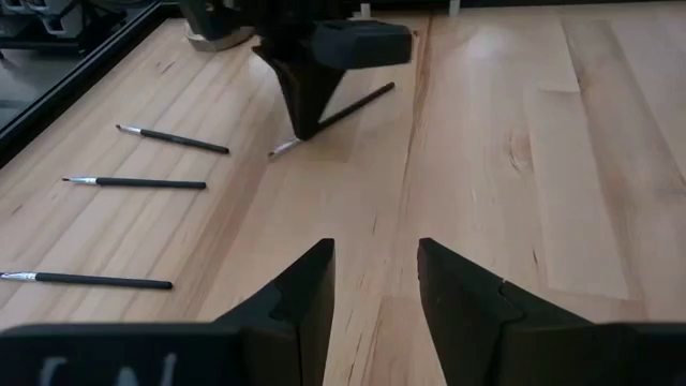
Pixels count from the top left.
the silver ferrule located at [23, 277] lateral offset from jaws	245 millimeters to the left
end effector lateral offset to the handle located at [50, 278]	221 millimeters to the left
depth reading for the handle located at [50, 278]	245 millimeters
